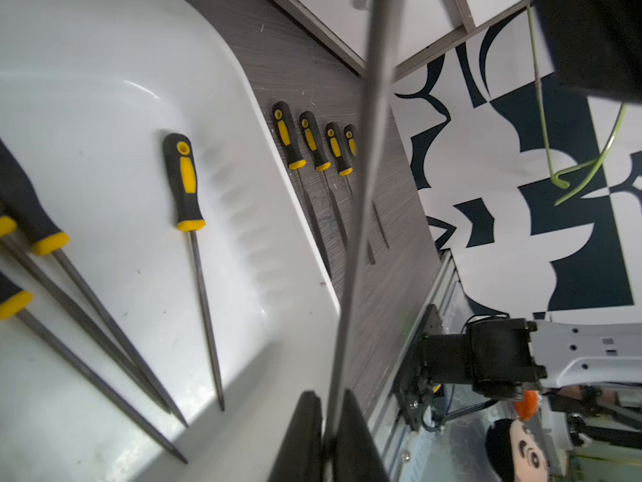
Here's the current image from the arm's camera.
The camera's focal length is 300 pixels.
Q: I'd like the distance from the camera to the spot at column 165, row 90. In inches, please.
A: Approximately 7.4in.
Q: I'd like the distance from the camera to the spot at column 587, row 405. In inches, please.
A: Approximately 39.4in.
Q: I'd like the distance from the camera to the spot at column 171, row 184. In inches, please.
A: Approximately 7.7in.
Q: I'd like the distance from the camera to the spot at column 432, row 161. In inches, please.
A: Approximately 26.0in.
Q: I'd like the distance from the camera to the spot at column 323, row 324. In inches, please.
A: Approximately 8.4in.
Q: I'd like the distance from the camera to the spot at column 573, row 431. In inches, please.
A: Approximately 41.2in.
